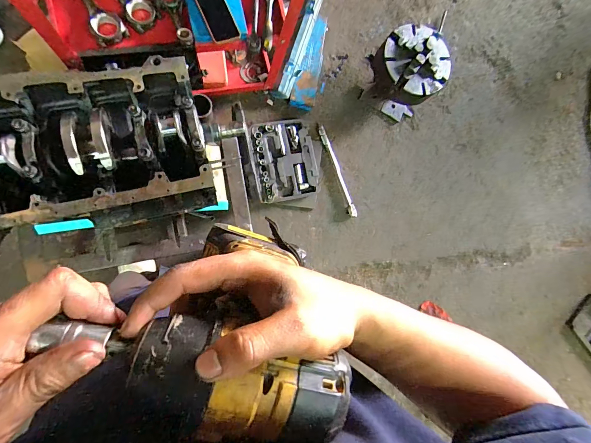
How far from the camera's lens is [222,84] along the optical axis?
3.981ft

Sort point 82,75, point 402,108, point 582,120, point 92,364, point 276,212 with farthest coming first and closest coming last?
point 582,120 > point 402,108 > point 276,212 > point 82,75 > point 92,364

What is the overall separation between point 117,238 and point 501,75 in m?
1.911

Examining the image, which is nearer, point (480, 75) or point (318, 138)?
point (318, 138)

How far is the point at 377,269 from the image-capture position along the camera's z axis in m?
1.429

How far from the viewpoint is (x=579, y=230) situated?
65.29 inches

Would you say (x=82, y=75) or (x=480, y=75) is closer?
(x=82, y=75)

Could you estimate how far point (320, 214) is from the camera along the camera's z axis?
1.396m

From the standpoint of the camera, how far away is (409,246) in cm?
147.1

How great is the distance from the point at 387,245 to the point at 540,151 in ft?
3.233

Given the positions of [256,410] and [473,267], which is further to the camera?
[473,267]

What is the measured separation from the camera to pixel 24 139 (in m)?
0.593

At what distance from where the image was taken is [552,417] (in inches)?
9.37

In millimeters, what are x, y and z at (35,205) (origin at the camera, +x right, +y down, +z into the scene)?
(-479, -29, 584)

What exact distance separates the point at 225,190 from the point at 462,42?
57.45 inches

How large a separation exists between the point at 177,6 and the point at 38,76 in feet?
1.551

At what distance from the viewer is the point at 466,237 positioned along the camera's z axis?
1564 mm

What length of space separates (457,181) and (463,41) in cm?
70.9

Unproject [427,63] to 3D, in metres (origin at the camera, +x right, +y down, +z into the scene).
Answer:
(0.525, -0.627, 1.255)

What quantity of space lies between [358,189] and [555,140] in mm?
1113

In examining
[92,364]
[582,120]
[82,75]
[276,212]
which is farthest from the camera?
[582,120]

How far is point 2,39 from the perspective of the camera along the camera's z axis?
1.130 meters

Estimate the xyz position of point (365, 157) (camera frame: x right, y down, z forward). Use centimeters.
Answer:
(32.1, -29.5, 145.5)
